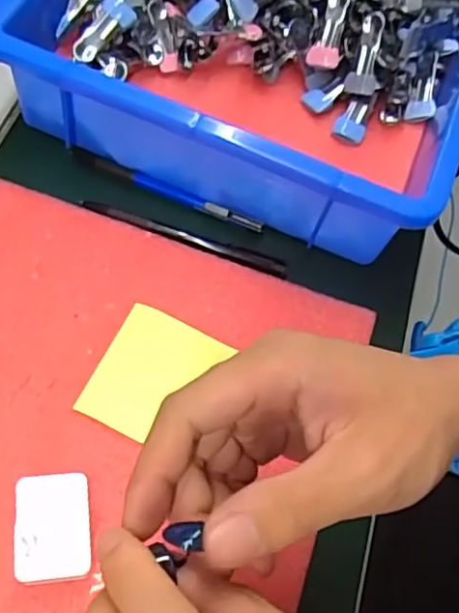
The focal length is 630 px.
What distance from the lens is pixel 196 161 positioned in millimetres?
395

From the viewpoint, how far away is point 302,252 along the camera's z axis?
425mm

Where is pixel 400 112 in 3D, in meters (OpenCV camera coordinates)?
(0.122, -0.138, 0.469)

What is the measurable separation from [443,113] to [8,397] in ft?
1.141

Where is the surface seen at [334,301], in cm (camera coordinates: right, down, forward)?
(6.6, -0.3, 40.1)

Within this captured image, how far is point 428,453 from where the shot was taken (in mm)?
221

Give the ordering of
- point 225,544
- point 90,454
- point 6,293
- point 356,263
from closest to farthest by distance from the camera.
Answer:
1. point 225,544
2. point 90,454
3. point 6,293
4. point 356,263

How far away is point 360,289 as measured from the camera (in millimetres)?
411

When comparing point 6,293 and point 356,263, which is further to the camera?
point 356,263

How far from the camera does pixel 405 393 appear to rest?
229 mm

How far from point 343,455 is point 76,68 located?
0.901 ft

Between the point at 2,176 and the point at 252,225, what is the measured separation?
169mm

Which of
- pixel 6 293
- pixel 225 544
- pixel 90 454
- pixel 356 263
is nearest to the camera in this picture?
pixel 225 544

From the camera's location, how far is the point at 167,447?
21.3 cm

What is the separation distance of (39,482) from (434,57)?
0.390 m

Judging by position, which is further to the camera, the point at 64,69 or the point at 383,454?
the point at 64,69

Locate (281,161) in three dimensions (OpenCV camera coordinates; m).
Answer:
(0.029, -0.081, 0.362)

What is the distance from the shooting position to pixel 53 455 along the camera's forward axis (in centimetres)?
32.9

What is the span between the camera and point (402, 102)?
0.461 metres

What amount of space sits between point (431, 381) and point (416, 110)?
0.939 ft

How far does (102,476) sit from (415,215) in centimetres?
22.2

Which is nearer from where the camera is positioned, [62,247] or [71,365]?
[71,365]

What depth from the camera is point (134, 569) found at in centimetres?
18.9
